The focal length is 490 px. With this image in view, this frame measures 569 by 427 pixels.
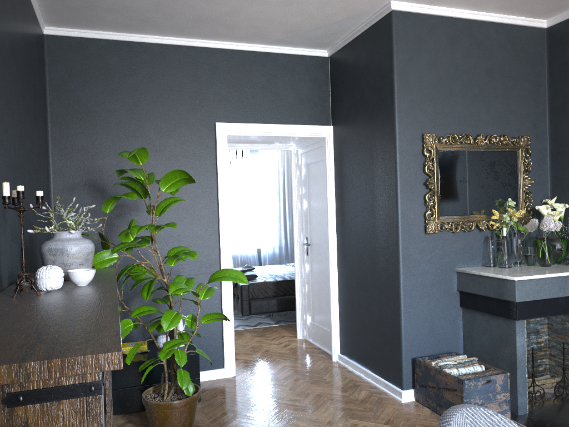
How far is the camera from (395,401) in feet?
12.3

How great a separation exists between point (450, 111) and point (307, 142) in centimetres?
172

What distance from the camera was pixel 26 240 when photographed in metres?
2.81

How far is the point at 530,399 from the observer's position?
365 centimetres

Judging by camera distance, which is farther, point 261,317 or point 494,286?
point 261,317

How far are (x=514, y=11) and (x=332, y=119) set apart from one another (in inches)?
68.4

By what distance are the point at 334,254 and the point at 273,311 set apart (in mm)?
1968

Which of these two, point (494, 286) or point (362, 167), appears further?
point (362, 167)

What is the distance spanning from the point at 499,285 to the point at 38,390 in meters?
3.17

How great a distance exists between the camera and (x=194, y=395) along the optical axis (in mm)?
3166

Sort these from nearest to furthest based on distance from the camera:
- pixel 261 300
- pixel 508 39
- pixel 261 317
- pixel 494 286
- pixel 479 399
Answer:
pixel 479 399, pixel 494 286, pixel 508 39, pixel 261 300, pixel 261 317

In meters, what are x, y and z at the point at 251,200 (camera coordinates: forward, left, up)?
(9.23, 0.62, 0.39)

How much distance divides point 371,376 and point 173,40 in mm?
3330

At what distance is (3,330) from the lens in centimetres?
130

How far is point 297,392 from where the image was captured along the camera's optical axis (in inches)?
157

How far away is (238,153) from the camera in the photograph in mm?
9110

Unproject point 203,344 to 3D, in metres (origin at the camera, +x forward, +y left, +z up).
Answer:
(4.37, 0.72, -1.09)

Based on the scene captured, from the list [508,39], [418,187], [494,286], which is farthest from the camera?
[508,39]

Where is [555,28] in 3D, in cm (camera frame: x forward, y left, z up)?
(410, -225, 161)

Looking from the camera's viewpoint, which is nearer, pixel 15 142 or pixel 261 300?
pixel 15 142

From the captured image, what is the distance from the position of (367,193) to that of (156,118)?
75.2 inches

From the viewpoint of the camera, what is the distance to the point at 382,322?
13.1 feet

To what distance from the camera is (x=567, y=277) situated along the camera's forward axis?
348 centimetres
